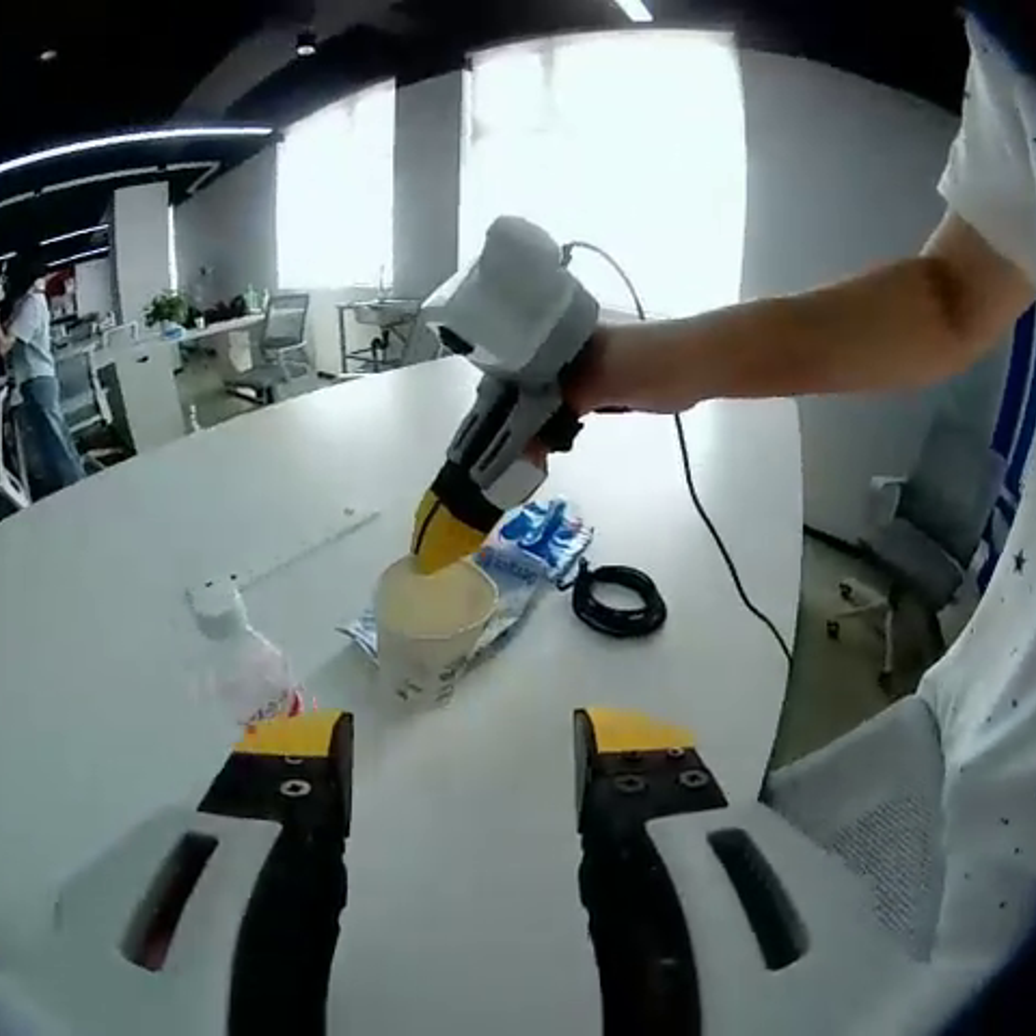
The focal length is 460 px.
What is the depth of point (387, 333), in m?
3.055
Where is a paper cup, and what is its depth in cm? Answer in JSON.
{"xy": [430, 616], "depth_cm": 24.4}
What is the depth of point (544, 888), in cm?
23.4
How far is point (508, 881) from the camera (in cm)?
24.0
